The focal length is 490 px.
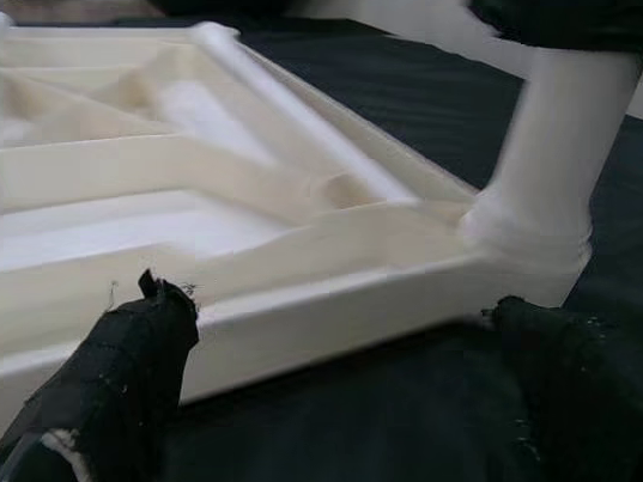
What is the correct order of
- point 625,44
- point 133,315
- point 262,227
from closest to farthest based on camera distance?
point 133,315 < point 625,44 < point 262,227

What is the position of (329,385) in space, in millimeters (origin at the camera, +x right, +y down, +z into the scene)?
(3, 52, 176)

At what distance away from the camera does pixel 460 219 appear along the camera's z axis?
0.220 m

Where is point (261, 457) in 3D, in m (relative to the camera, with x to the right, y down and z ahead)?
(-0.019, 0.067, 0.150)

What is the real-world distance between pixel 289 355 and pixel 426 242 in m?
0.078

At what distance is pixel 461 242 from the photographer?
0.211 metres

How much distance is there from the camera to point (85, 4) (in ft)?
3.400

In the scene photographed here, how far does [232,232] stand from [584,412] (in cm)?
20.4

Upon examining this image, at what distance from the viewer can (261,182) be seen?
0.848 ft

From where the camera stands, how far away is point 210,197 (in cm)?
27.7

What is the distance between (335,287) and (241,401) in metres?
0.051

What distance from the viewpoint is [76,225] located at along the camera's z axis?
249 millimetres

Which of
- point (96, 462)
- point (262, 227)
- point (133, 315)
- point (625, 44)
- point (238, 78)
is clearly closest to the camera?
point (96, 462)

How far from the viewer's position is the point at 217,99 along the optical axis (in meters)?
0.411

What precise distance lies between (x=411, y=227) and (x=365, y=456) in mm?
94

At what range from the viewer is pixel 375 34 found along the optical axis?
0.813 meters

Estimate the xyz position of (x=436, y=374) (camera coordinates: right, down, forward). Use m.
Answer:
(0.044, 0.051, 0.186)

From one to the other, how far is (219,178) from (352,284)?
128mm

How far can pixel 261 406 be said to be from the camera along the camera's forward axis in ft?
0.545

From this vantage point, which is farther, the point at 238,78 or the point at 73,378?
the point at 238,78

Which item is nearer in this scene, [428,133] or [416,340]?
[416,340]

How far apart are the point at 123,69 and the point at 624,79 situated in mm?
359

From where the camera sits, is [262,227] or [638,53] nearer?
[638,53]
